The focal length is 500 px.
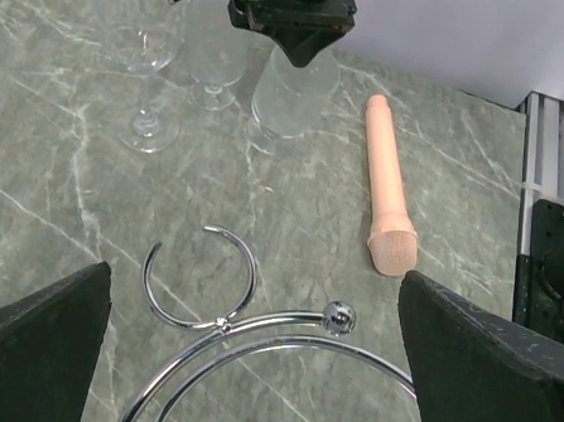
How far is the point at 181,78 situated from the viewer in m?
0.599

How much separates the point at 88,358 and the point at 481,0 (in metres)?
0.640

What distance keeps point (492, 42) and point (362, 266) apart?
369mm

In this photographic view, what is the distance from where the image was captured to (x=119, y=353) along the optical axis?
1.373 feet

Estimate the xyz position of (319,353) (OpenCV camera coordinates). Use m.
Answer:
(0.034, 0.130, 0.448)

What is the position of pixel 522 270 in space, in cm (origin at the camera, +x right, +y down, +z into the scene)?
(25.8, 6.4, 52.8)

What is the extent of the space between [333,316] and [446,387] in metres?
0.088

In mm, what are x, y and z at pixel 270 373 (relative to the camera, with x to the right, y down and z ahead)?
(-10, 143, 430)

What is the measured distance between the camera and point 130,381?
408mm

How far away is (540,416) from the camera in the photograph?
0.227 feet

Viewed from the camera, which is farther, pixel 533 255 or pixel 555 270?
pixel 533 255

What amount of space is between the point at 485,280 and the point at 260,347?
14.34 inches

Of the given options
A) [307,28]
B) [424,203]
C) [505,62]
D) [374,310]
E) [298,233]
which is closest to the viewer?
[307,28]

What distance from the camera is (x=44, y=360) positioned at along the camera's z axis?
4.16 inches

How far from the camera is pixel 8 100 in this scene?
1.773 ft

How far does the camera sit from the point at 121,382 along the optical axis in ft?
1.334

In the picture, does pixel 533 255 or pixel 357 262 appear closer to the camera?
pixel 357 262

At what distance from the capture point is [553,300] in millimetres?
504

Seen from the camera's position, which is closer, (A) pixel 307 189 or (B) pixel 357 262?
(B) pixel 357 262

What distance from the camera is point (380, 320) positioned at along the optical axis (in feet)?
1.555

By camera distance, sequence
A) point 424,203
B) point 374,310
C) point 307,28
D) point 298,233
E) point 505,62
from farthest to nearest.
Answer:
point 505,62
point 424,203
point 298,233
point 374,310
point 307,28

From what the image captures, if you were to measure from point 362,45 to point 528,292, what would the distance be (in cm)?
40.1

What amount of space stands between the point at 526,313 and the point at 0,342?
514 mm
